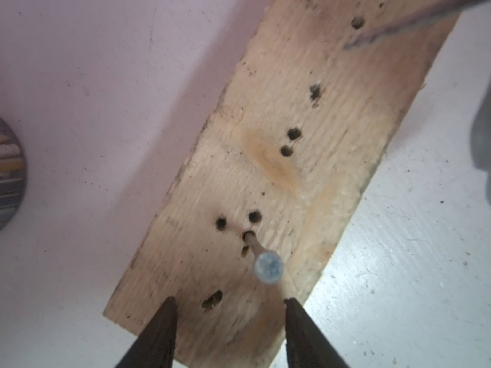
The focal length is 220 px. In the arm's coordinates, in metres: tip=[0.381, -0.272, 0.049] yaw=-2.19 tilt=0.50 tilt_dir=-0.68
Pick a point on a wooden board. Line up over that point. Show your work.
Wooden board: at (235, 177)
Spot straight below the gripper: (229, 306)
Gap right in the image ≈ 0.004 m
Gap up in the image ≈ 0.055 m
Image right, in the arm's axes = (cos(yaw), sin(yaw)) = (cos(-2.19), sin(-2.19)) = (-0.580, -0.814)
Image up, in the arm's axes = (-sin(yaw), cos(yaw)) = (0.814, -0.580)
Move = gap right × image right + gap up × image up = 0.004 × (-0.580, -0.814) + 0.055 × (0.814, -0.580) = (0.042, -0.035) m
Goal = tip + move = (0.381, -0.272) + (0.042, -0.035) = (0.423, -0.307) m
Distance to move = √(0.042² + (-0.035)²) = 0.055 m
Lined up to begin with (within 0.02 m)? 0.055 ≥ 0.02, so no
